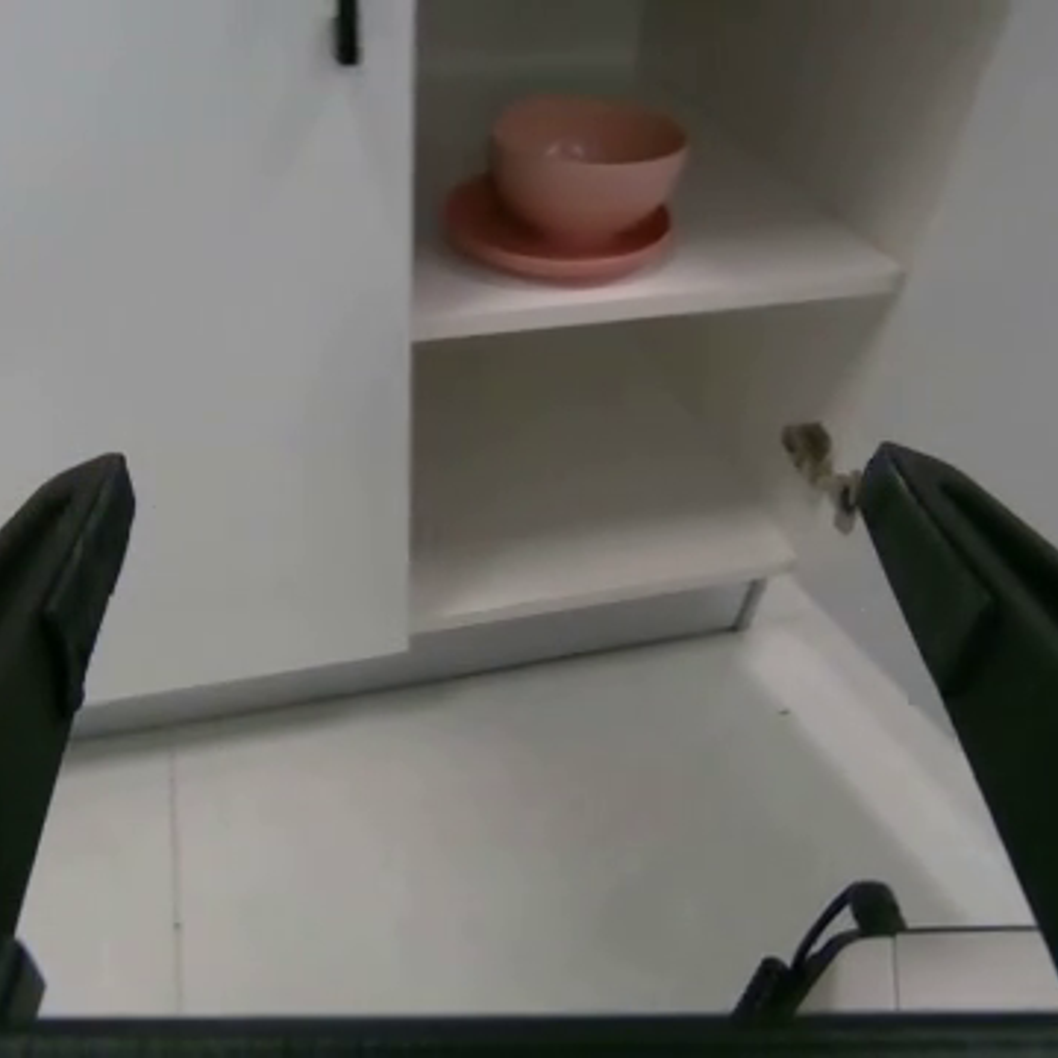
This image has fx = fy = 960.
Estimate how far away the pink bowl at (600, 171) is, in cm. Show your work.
True span ≈ 12.7 cm
Edges: (492, 171), (680, 171)
Apparent span = 680 − 492 = 188 px
Distance from the camera = focal length × true span ÷ apparent span = 960 × 12.7 ÷ 188 = 64.9 cm
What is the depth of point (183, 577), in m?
0.677
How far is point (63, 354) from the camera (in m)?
0.551
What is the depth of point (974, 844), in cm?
78.7
